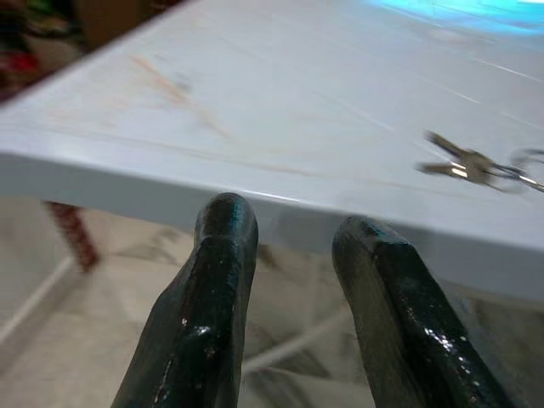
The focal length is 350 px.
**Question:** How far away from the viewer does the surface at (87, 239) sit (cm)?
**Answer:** 97.7 cm

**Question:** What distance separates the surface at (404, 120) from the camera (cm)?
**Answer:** 28.6 cm

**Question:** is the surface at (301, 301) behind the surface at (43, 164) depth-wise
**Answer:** Yes

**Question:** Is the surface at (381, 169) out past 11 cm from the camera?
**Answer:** Yes

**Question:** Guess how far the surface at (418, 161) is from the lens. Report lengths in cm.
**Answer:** 24.3 cm

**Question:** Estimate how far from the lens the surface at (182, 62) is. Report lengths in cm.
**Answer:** 35.3 cm

